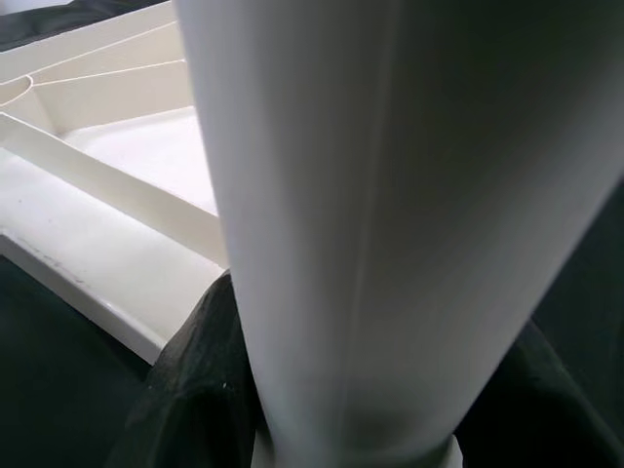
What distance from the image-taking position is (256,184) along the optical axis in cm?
5.6

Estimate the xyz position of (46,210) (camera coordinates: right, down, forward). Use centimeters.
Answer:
(-13.0, -0.9, 19.1)

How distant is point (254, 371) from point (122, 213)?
0.151 metres

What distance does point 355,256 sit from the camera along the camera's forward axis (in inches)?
2.17

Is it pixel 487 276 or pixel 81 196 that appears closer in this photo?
pixel 487 276

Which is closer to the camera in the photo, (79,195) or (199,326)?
(199,326)

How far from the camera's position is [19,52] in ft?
0.855

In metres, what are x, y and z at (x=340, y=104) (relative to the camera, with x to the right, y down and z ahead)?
(0.003, -0.014, 0.045)

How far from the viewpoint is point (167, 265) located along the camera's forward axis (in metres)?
0.160

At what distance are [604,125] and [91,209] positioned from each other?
202 mm

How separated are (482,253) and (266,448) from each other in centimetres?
4.7

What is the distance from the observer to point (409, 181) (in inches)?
1.91

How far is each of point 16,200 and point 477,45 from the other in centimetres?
22.9

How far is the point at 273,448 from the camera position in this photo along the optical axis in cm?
6.6

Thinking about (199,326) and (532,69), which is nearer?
(532,69)

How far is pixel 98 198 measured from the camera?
0.641ft

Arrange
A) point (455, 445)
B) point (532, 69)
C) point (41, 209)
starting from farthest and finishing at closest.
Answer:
1. point (41, 209)
2. point (455, 445)
3. point (532, 69)

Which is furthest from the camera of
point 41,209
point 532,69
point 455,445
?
point 41,209

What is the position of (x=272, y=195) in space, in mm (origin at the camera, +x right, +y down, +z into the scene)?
(-6, -5, 55)

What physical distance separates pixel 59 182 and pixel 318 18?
21.4cm

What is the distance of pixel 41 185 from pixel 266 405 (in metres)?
0.204

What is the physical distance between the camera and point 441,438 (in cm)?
6.2

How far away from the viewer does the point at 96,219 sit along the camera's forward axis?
18.4 centimetres
